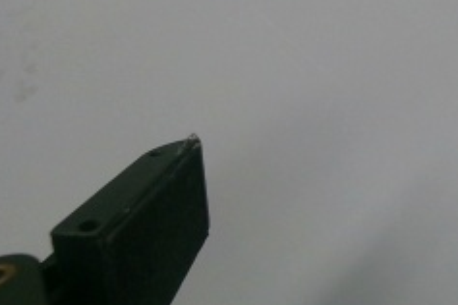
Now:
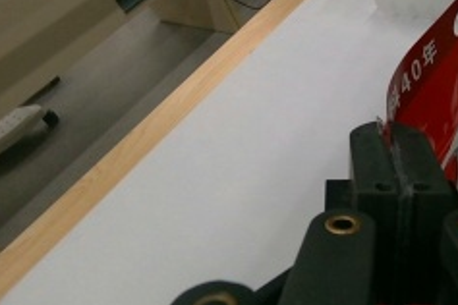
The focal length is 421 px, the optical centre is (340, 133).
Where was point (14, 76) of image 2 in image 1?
out of view
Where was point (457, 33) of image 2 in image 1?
moved
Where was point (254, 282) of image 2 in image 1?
out of view
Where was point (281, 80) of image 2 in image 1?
out of view
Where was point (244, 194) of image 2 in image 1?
out of view
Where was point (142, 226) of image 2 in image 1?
out of view
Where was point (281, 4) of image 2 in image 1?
out of view
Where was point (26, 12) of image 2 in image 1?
out of view
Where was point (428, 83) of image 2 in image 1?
moved
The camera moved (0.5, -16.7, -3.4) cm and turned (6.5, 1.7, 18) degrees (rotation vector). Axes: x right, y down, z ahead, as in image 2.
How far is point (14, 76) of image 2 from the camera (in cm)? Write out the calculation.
Match in image 1: out of view, so can't triangulate
Estimated depth ≈ 119.4 cm
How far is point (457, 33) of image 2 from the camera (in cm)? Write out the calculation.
Match in image 1: it moved, so can't triangulate
Estimated depth ≈ 12.2 cm
